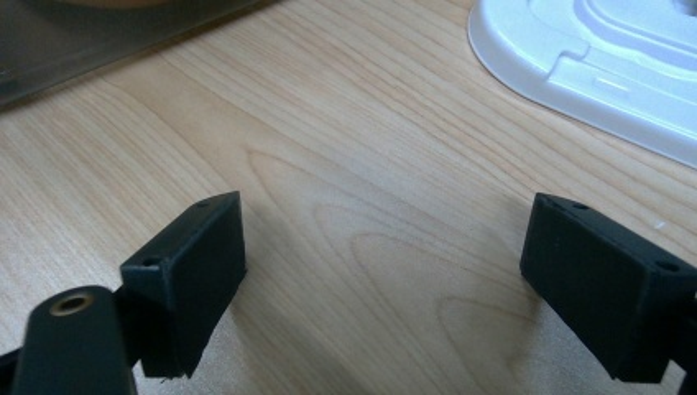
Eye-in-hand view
please estimate depth for the point at 630,50
=> About 13.1 cm.
For the point at 73,76 and the point at 209,260, whose distance to the camera is larger?
=> The point at 73,76.
From the camera's point of view, is the point at 457,318 or the point at 479,139 farther away?
=> The point at 479,139.
Determine whether the point at 663,137 is located at a distance greater than 6 cm from the camera.
=> Yes.
What depth does the camera see the point at 119,259 at?
=> About 10.3 cm.
how far between the point at 73,76 and the point at 457,318
=> About 16.3 cm.
How distant is the point at 209,260 from the point at 630,50?
=> About 16.0 cm.
